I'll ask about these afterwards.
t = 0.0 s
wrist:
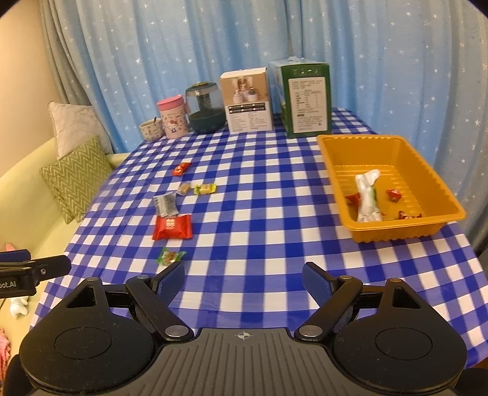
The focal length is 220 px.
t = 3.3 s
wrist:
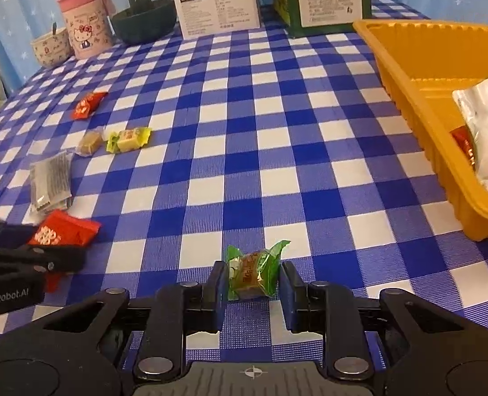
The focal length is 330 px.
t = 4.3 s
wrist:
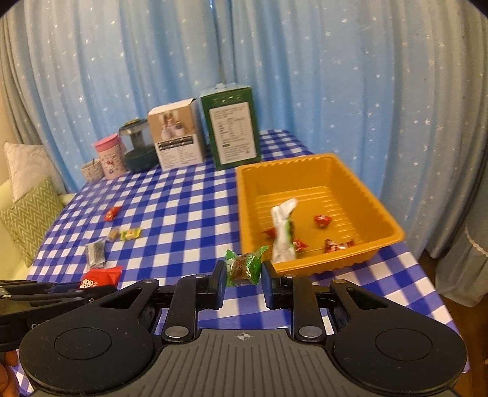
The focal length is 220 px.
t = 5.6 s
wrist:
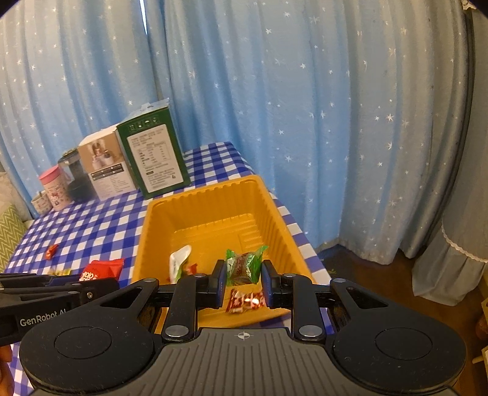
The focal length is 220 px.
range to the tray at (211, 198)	410 millimetres
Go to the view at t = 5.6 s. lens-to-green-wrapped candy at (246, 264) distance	138 millimetres
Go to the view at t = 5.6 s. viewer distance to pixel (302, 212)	1007 millimetres
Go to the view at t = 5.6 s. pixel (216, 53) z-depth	628 millimetres
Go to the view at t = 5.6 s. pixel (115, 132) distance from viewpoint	496 millimetres
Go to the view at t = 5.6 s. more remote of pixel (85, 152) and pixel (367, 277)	Pixel (367, 277)
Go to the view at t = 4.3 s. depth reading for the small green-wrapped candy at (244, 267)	137 millimetres
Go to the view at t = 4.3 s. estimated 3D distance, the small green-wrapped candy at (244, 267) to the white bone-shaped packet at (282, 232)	185 millimetres
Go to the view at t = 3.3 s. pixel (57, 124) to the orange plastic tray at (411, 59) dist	427 millimetres
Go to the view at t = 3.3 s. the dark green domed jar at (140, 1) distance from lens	501 millimetres
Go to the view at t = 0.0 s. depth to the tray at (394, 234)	277 millimetres
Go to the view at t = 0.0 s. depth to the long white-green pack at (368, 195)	307 millimetres
